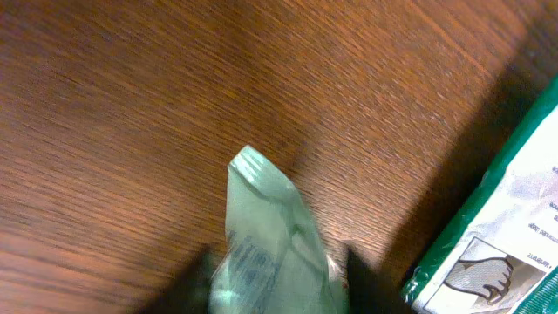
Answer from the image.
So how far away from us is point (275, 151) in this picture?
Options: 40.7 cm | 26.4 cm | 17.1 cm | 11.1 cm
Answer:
11.1 cm
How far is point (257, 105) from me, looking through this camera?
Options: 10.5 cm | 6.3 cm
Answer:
10.5 cm
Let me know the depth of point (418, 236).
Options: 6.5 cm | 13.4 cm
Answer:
13.4 cm
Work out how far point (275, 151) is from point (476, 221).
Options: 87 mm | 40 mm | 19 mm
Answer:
87 mm
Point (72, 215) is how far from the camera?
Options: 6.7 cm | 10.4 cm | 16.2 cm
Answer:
10.4 cm
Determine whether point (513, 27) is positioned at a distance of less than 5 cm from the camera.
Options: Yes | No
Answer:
No
